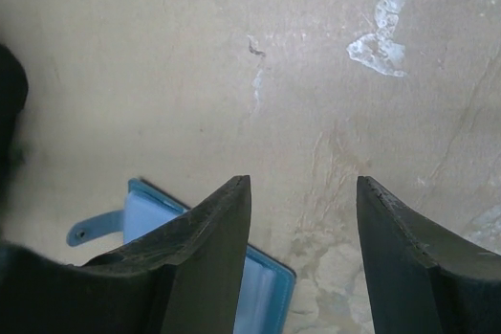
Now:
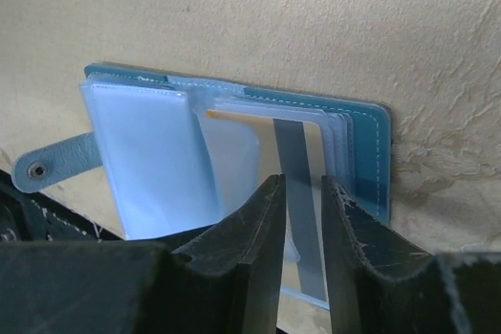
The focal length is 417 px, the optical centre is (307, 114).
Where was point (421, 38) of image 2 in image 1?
[294, 178]
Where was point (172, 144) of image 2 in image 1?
hidden
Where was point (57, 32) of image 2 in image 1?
[115, 196]
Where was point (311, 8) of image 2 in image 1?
[246, 170]
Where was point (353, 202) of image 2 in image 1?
on the gripper
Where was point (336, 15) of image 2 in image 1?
[257, 172]
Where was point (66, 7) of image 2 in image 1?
[120, 181]
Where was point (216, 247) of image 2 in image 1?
on the gripper
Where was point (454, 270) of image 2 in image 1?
on the gripper
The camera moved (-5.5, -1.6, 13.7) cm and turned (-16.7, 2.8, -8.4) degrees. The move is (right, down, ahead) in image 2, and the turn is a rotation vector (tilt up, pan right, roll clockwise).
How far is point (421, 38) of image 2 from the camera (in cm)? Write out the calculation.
In image 1: (294, 178)
Lens distortion: small
Without the rotation = (294, 178) rotated by (16.7, -2.8, 8.4) degrees = (273, 52)
Parallax in x = 273 - 421 = -148 px
Pixels from centre = 273 - 307 = -34 px
Depth = (focal length · move right - pixels from centre · move ahead) / parallax = (417 · (-5.5) - (-34) · 13.7) / (-148) = (-2293.5 - (-465.8)) / (-148) = -1827.7 / (-148) = 12.3 cm
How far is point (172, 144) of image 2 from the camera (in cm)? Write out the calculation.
In image 1: hidden, so can't triangulate
Depth ≈ 18.6 cm
